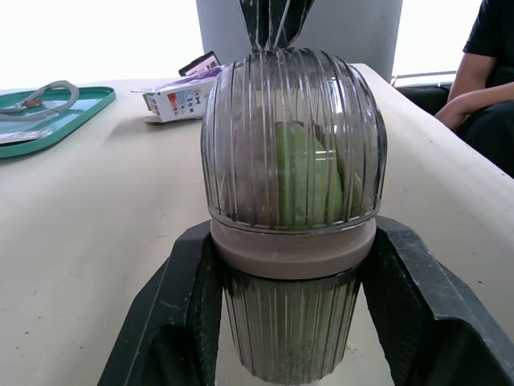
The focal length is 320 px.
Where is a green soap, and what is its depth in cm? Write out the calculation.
Pixel: (309, 181)
Endpoints: (307, 134), (311, 225)
Span in pixels = √((311 - 307)² + (225 - 134)²) = 91 px
Actual span ≈ 1.9 cm
Depth = focal length · actual span / span in pixels = 320 · 1.9 / 91 = 6.7 cm
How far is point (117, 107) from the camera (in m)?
0.438
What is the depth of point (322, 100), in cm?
6.5
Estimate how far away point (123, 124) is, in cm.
38.3
